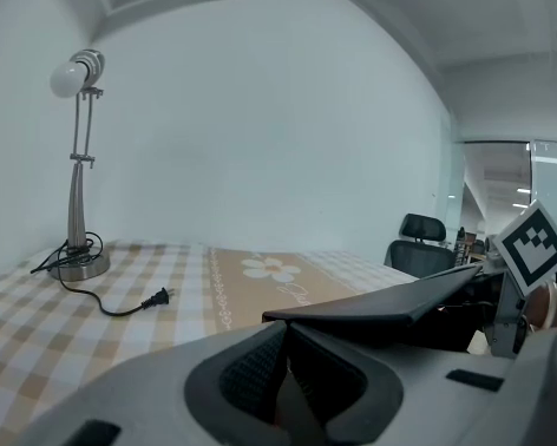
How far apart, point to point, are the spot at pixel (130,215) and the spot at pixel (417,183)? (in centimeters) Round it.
It comes to 167 centimeters.
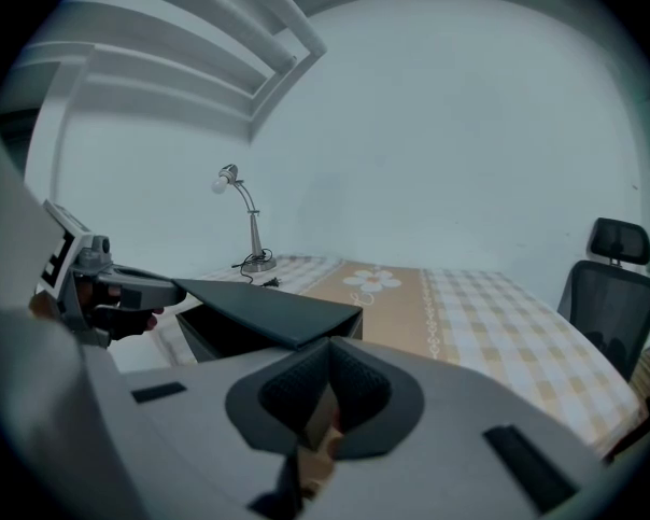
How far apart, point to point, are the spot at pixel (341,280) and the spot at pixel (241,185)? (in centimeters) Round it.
It comes to 49 centimeters.
